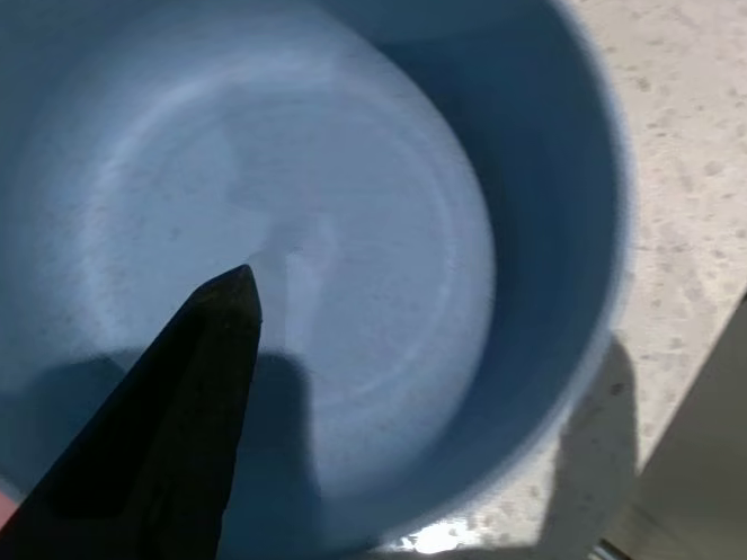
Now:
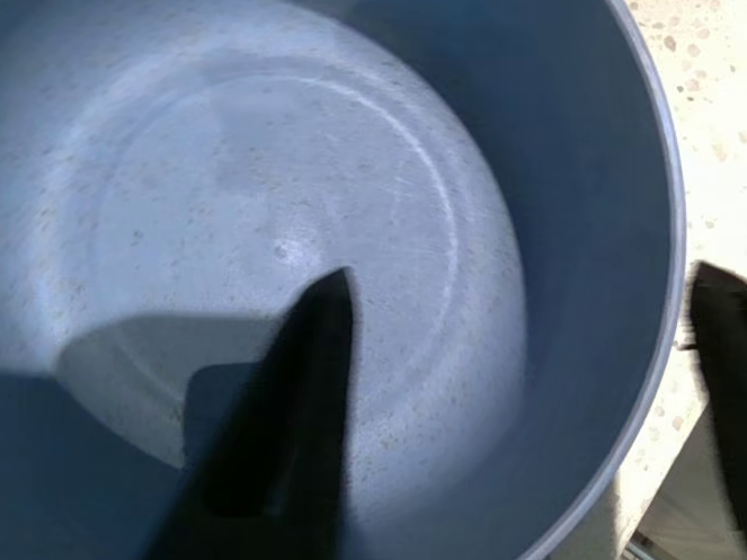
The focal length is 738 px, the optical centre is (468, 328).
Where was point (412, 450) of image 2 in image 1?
[403, 451]
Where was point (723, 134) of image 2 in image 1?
[691, 167]
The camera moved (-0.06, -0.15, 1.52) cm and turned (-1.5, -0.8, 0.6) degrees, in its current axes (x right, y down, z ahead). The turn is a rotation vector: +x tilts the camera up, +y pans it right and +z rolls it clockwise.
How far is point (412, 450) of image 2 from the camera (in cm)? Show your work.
Same point in image 1: (403, 451)
Lens distortion: small
Corrected for the turn = (403, 451) rotated by (1.5, 0.8, -0.6) degrees = (415, 432)
Parallax in y = 432 - 450 = -18 px
Pixels from centre = 432 - 328 = 104 px
Depth = (focal length * move down - pixels from centre * move ahead) / parallax = (738 * (-0.15) - 104 * 1.52) / (-18) = (-110.7 - 158.08) / (-18) = -268.78 / (-18) = 14.9 cm
